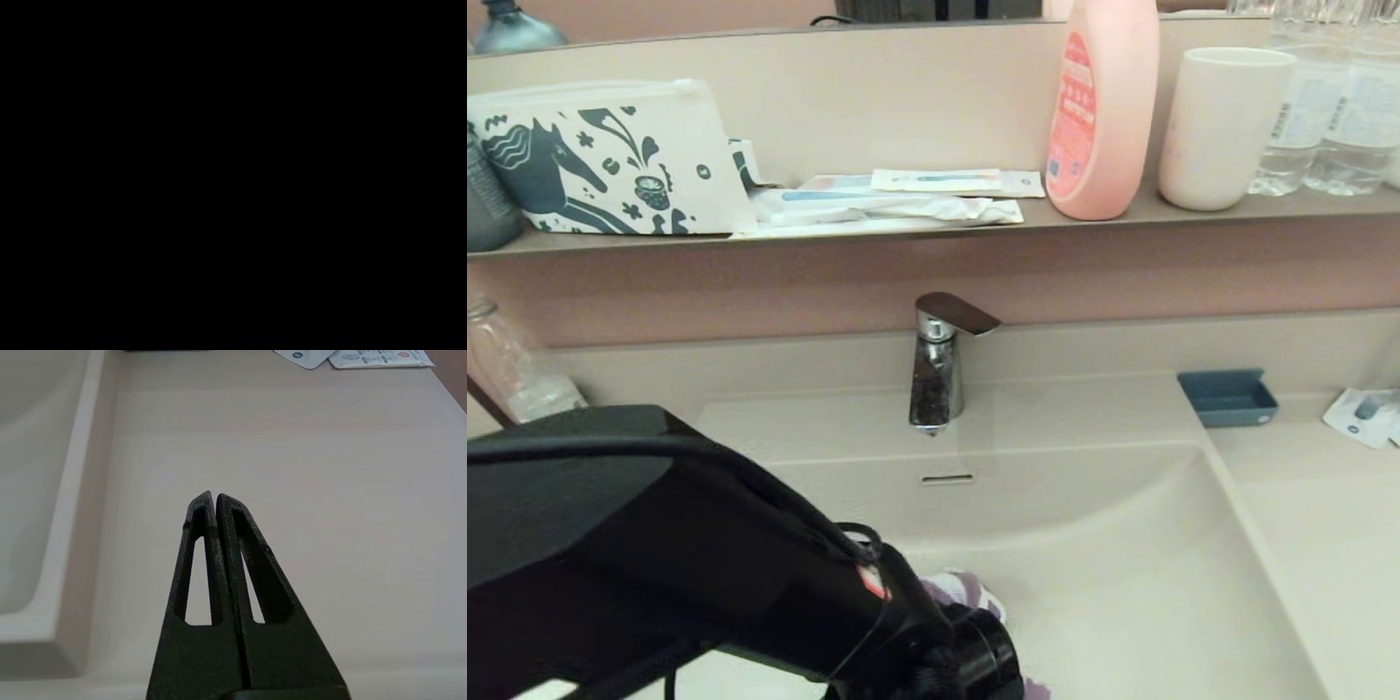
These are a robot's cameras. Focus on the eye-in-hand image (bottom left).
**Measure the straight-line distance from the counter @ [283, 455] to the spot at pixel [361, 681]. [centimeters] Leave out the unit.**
20.8

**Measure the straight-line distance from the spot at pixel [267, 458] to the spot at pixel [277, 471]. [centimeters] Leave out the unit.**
1.9

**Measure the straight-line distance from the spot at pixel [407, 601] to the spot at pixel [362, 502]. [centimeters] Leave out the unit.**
9.3

